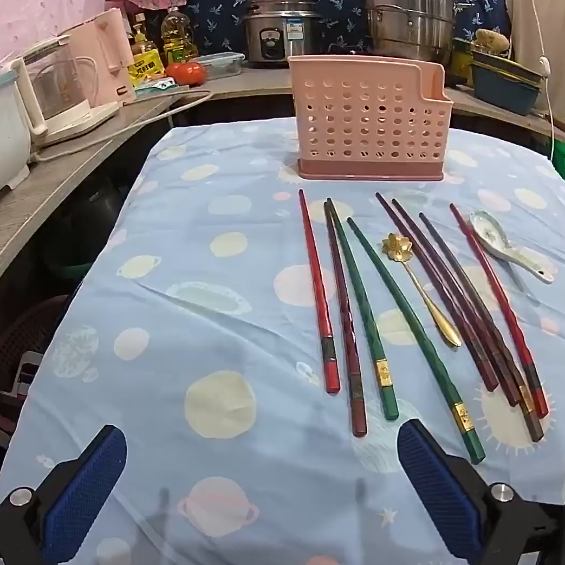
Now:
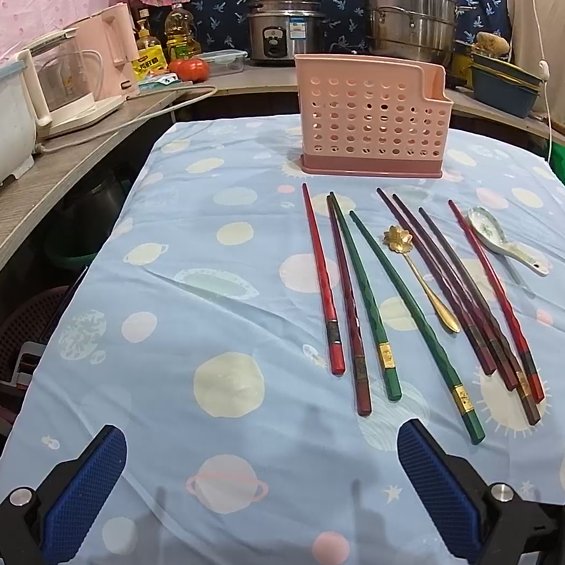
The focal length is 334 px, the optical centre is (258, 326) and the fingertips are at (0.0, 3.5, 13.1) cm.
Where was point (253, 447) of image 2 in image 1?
[244, 469]
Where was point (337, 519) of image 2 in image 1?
[329, 542]
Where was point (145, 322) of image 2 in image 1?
[137, 339]
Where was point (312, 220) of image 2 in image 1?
[308, 228]
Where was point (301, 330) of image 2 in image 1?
[294, 346]
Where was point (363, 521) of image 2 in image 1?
[357, 543]
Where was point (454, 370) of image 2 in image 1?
[455, 387]
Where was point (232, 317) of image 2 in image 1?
[225, 334]
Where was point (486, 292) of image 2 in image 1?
[488, 301]
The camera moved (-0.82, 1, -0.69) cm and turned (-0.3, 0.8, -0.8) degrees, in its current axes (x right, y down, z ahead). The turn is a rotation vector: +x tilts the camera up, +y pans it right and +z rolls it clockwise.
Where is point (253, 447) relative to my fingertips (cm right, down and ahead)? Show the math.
Same point in image 1: (244, 469)
Lens distortion: too large to triangulate
Estimated depth ≈ 18.1 cm
Right of the camera ≈ -0.3 cm
Down from the camera ≈ 6.9 cm
From the fingertips = (right, down, depth) − fingertips = (-0.3, 6.9, 18.1) − (0.0, 3.5, 13.1) = (-0.3, 3.4, 5.0) cm
If I closed now, would that point be between the fingertips? no
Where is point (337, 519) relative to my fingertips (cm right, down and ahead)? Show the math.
Same point in image 1: (329, 542)
Lens distortion: too large to triangulate
Estimated depth ≈ 15.1 cm
Right of the camera ≈ 4.1 cm
Down from the camera ≈ 10.2 cm
From the fingertips = (right, down, depth) − fingertips = (4.1, 10.2, 15.1) − (0.0, 3.5, 13.1) = (4.1, 6.7, 2.0) cm
If I closed now, would that point be between the fingertips? no
